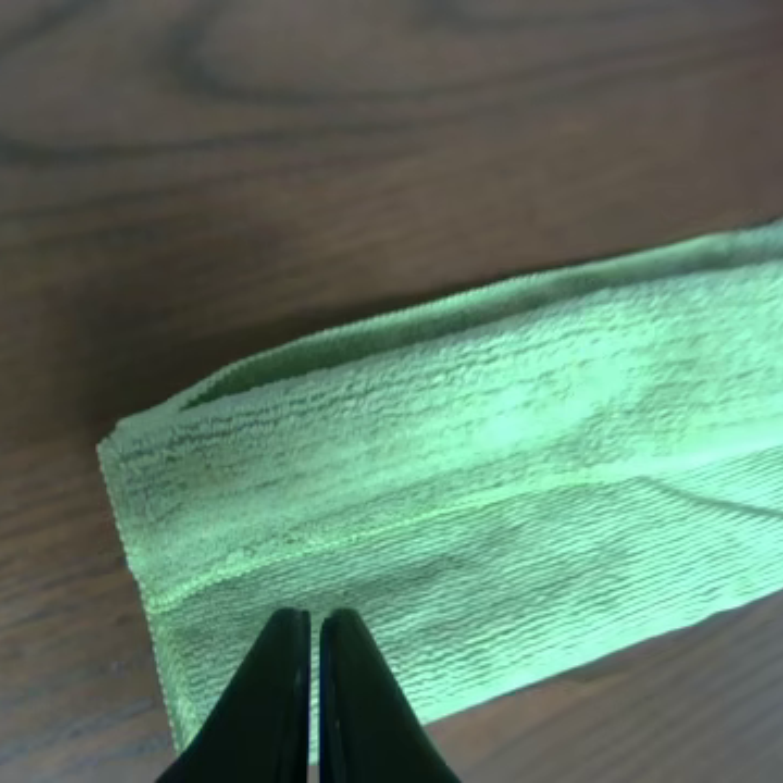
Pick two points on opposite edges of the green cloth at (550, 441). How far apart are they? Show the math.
Physical span: about 12.0 cm
Edge pixels: (506, 283), (610, 651)
Apparent span = sqrt((610 - 506)^2 + (651 - 283)^2) = 382 px
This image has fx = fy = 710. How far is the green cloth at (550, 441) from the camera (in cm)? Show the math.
Depth = focal length * physical span / apparent span = 710 * 12.0 / 382 = 22.3 cm
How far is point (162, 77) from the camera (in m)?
0.245
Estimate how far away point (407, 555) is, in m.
0.201
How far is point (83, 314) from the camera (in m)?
0.217
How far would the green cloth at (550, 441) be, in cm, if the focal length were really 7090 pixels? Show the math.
Depth = focal length * physical span / apparent span = 7090 * 12.0 / 382 = 222.7 cm
